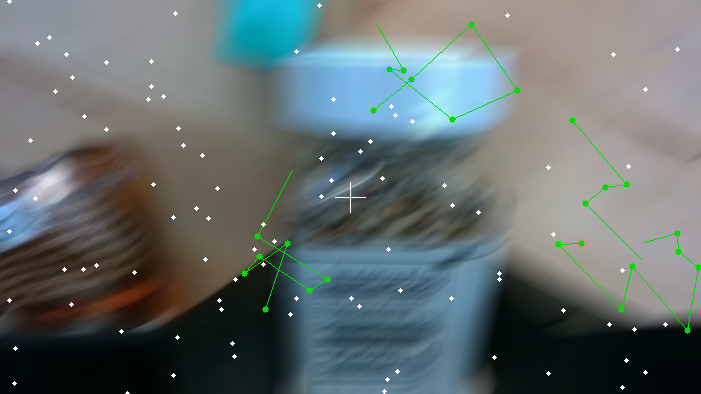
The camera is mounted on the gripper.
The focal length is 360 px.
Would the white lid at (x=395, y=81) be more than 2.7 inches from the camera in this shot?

Nope

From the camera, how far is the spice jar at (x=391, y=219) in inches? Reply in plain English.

The camera is separated from the spice jar at (x=391, y=219) by 2.5 inches.

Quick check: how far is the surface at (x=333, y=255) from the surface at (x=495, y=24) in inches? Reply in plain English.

The real-world distance between the surface at (x=333, y=255) and the surface at (x=495, y=24) is approximately 2.9 inches.

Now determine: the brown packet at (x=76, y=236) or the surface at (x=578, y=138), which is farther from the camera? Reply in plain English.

Of the two, the brown packet at (x=76, y=236) and the surface at (x=578, y=138), the farther is the surface at (x=578, y=138).

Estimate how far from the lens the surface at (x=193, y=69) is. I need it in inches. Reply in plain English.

Seen from the camera, the surface at (x=193, y=69) lies at a depth of 3.8 inches.

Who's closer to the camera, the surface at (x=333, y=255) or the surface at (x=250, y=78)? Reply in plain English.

Between the surface at (x=333, y=255) and the surface at (x=250, y=78), the one more in the foreground is the surface at (x=333, y=255).

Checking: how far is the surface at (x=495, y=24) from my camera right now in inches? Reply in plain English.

From the viewpoint of this photo, the surface at (x=495, y=24) is 3.6 inches away.

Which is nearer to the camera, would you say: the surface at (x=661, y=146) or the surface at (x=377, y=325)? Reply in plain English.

Of the two, the surface at (x=661, y=146) and the surface at (x=377, y=325), the one nearest the camera is the surface at (x=377, y=325).

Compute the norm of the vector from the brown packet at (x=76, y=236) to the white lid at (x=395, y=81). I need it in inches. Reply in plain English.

The Euclidean distance from the brown packet at (x=76, y=236) to the white lid at (x=395, y=81) measures 3.1 inches.

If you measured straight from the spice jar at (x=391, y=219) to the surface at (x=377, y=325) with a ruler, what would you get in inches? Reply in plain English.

Between the spice jar at (x=391, y=219) and the surface at (x=377, y=325), the distance is 0.9 inches.

